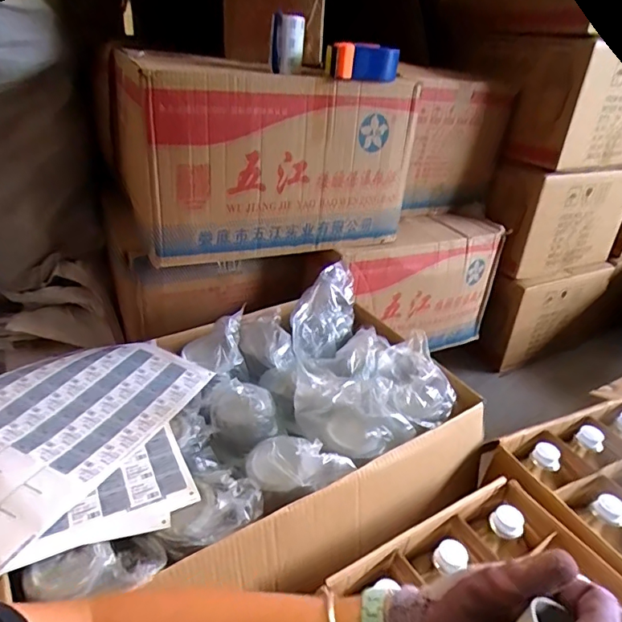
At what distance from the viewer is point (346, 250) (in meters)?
1.109

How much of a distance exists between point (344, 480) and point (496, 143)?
1.141 metres

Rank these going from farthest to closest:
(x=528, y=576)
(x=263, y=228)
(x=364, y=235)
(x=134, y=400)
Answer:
(x=364, y=235), (x=263, y=228), (x=134, y=400), (x=528, y=576)

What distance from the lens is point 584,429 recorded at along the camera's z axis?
0.901 meters

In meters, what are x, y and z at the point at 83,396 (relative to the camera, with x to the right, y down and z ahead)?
(-0.364, 0.137, 0.785)

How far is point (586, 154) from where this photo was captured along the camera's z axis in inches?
53.60

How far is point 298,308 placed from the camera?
3.219ft

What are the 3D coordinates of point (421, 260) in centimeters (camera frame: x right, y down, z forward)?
(27.6, -12.5, 122.3)

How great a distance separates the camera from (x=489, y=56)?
4.404 ft

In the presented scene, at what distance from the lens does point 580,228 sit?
4.931ft

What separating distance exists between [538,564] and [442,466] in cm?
58.1

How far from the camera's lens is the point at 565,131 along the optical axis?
50.85 inches

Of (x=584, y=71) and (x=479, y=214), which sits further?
(x=479, y=214)

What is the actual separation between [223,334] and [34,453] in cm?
33.4

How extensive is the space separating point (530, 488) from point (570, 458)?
12.3 cm

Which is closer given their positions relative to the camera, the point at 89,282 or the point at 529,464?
the point at 529,464

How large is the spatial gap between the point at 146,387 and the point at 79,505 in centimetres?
22.7

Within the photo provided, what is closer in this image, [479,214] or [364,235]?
[364,235]

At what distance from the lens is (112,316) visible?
130.0cm

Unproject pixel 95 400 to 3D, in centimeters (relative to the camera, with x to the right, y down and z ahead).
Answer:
(-34.6, 14.4, 78.4)

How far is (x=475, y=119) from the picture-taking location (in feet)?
4.240

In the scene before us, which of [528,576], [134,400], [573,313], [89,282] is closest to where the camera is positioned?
[528,576]

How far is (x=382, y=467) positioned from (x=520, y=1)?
3.932 ft
